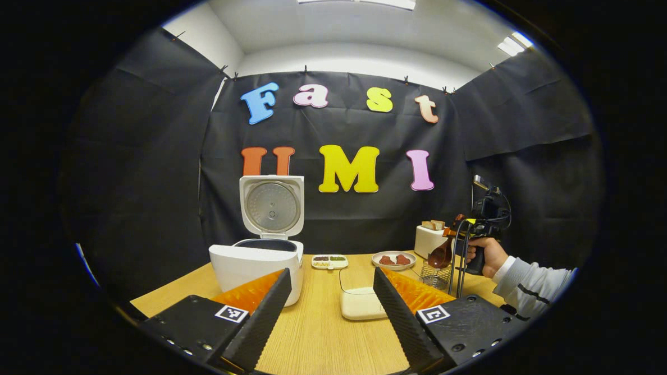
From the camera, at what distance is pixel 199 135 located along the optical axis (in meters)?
0.799

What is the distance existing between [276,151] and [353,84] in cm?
71.3

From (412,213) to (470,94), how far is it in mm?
1217

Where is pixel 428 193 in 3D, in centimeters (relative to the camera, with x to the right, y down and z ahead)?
(58.1, 3.6, 98.9)

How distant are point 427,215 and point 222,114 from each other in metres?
1.486

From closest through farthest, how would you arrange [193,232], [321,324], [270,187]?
[321,324]
[270,187]
[193,232]

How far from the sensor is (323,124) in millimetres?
984

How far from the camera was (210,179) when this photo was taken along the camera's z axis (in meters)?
0.875

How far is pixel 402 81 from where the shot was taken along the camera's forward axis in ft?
3.455

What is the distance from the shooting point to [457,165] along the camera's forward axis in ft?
3.086

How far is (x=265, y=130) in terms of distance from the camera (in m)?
0.957

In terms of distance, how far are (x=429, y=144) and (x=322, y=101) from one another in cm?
73.7

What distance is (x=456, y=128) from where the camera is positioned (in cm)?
98.3

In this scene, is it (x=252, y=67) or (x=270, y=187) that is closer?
(x=270, y=187)

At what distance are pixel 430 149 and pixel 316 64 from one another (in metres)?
1.092

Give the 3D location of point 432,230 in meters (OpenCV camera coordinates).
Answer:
(0.438, 0.213, 0.688)

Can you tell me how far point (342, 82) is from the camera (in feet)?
3.321

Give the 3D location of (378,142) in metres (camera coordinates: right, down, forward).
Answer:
(0.263, -0.305, 1.001)

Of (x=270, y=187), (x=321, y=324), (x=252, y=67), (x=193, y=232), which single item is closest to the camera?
(x=321, y=324)

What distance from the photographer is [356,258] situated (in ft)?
2.578

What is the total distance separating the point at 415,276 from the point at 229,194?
3.331 ft

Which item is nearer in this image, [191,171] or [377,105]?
[191,171]
